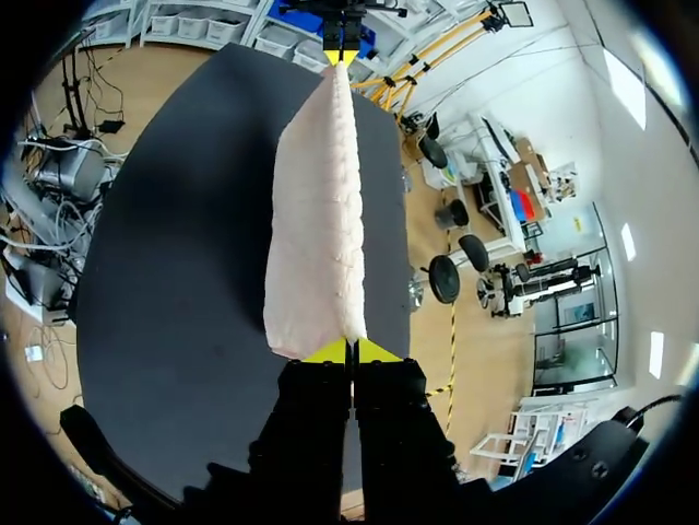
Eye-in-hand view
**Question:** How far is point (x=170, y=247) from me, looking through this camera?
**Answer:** 28.3cm

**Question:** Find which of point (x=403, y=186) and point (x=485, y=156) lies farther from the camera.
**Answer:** point (x=485, y=156)

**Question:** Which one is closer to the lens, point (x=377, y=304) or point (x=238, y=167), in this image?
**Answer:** point (x=238, y=167)

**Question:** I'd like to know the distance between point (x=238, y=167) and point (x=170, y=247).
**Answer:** 19.8cm

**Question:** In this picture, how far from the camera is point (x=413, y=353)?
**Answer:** 152.1cm

